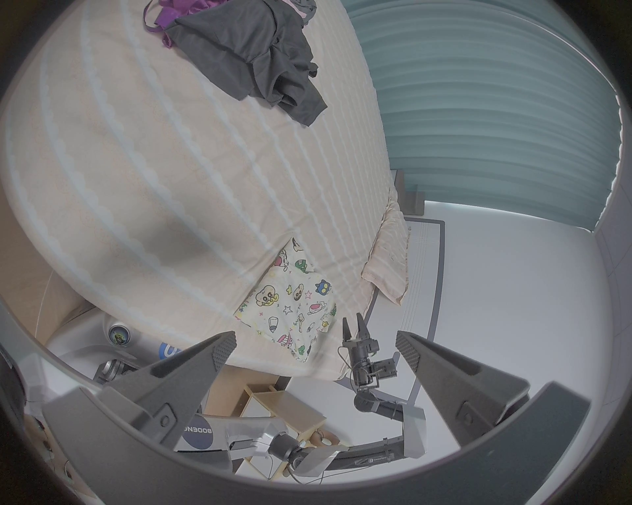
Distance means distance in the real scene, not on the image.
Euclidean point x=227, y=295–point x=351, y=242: 53.0 cm
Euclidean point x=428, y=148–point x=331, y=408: 207.7 cm
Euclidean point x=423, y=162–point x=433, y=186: 29.7 cm
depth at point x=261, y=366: 37.6 cm
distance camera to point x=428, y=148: 114.2 cm
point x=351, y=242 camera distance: 69.6 cm
